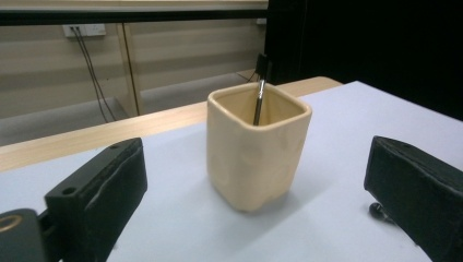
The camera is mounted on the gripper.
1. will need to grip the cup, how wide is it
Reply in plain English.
In reality, the cup is 9.5 centimetres wide.
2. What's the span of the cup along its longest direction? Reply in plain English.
In real life, the cup is about 13.6 centimetres long.
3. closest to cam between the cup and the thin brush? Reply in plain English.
Of the cup and the thin brush, nearest the camera position is the cup.
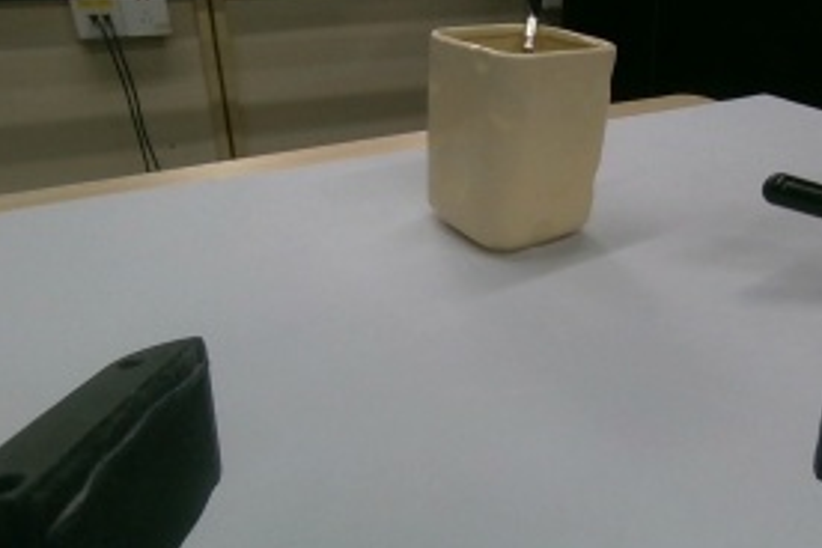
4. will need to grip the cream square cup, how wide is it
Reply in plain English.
In reality, the cream square cup is 9.6 centimetres wide.
